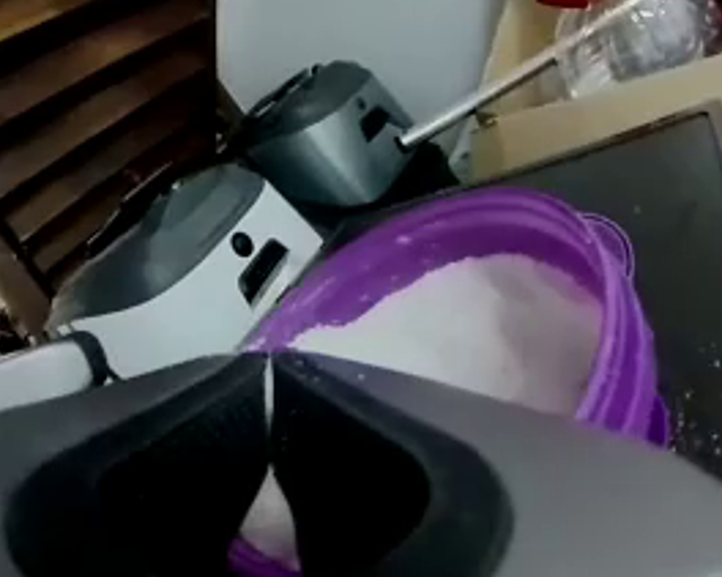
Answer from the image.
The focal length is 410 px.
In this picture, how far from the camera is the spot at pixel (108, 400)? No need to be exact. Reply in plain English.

The distance from the camera to the spot at pixel (108, 400) comes out to 8 cm.

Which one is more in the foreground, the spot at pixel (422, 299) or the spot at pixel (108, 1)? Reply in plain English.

Out of the spot at pixel (422, 299) and the spot at pixel (108, 1), closest to the camera is the spot at pixel (422, 299).

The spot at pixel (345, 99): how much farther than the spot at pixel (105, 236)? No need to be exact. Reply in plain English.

From the viewpoint, the spot at pixel (345, 99) is farther than the spot at pixel (105, 236) by approximately 39 cm.

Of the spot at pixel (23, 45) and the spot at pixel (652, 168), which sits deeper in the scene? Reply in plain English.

For the spot at pixel (23, 45) versus the spot at pixel (652, 168), the deeper object is the spot at pixel (23, 45).

